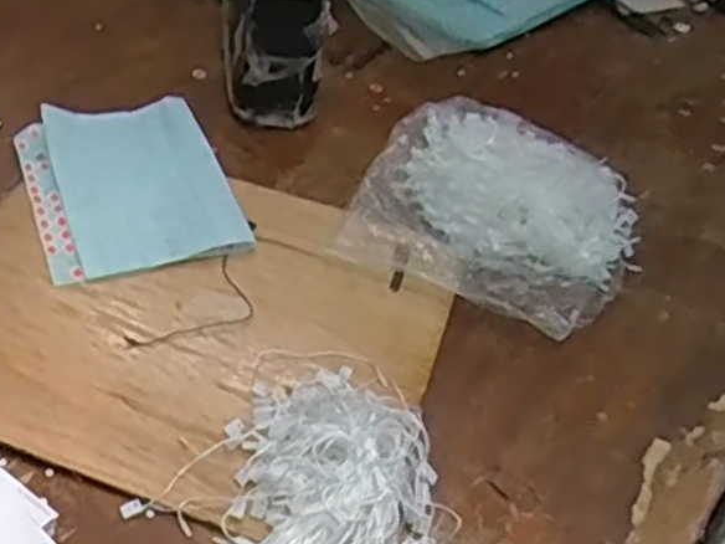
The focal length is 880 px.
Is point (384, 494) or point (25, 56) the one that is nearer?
point (384, 494)

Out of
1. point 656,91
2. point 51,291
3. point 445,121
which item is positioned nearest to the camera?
point 51,291

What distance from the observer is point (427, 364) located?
0.50 metres

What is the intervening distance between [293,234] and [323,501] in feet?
0.67

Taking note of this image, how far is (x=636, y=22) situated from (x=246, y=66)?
1.358 ft

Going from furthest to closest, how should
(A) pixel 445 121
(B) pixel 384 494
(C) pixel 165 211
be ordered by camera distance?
(A) pixel 445 121 > (C) pixel 165 211 > (B) pixel 384 494

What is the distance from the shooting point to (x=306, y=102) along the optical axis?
64.5 cm

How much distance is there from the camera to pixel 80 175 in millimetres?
566

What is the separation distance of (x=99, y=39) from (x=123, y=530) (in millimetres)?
444

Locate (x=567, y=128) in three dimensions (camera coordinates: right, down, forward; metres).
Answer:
(0.165, -0.115, 0.743)

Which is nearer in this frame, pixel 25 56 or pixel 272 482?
pixel 272 482

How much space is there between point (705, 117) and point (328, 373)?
1.449 feet

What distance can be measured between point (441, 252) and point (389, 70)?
9.78 inches

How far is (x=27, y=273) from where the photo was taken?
50.3 cm

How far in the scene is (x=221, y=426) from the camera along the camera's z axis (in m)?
0.44

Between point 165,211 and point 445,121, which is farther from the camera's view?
point 445,121

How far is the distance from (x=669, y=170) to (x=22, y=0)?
1.752ft

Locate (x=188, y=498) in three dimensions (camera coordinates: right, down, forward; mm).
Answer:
(-84, 109, 413)

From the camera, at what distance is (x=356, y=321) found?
0.51 metres

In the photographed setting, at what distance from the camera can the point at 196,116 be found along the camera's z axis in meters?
0.64

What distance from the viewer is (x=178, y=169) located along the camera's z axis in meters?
0.58

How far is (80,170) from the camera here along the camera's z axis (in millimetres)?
569

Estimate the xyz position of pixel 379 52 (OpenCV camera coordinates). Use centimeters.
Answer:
(1.2, -17.9, 74.2)
